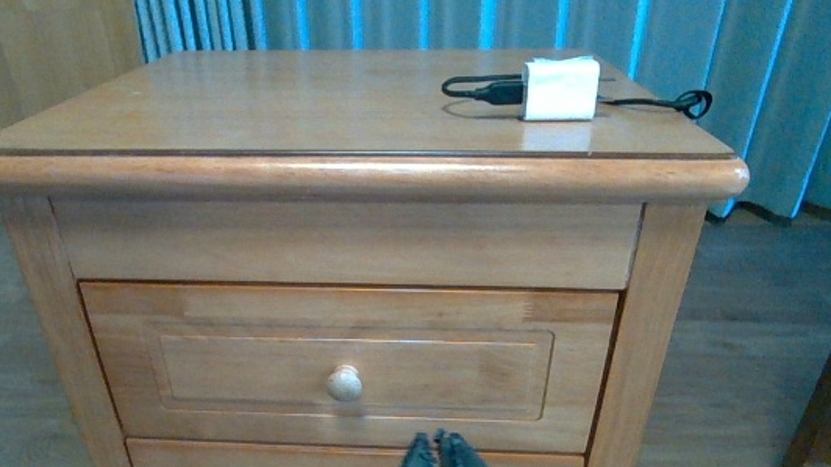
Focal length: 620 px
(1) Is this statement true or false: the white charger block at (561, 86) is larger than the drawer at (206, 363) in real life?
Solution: False
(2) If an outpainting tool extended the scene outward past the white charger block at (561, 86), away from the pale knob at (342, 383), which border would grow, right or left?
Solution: Right
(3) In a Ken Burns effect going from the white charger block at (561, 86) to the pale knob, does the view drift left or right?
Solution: Left
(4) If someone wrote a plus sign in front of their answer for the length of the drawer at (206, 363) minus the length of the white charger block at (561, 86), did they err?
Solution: No
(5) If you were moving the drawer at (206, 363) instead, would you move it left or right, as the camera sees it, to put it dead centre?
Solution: Right
